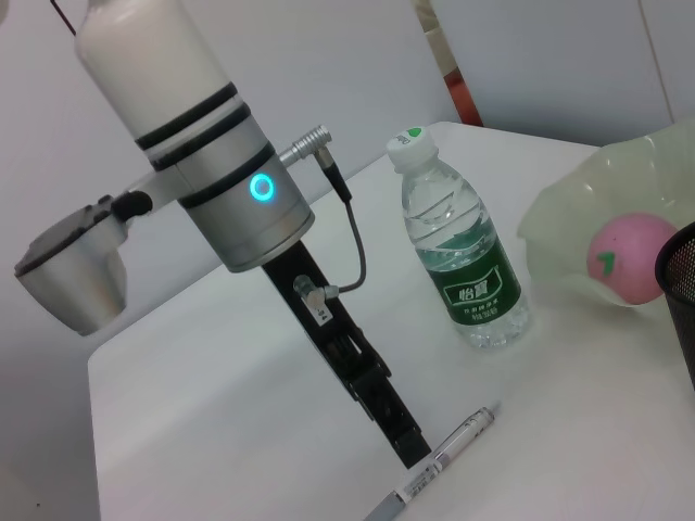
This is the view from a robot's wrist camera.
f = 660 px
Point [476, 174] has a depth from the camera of seventy-eight centimetres.
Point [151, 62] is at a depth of twenty-nine centimetres.
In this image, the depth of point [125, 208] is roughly thirty-one centimetres.
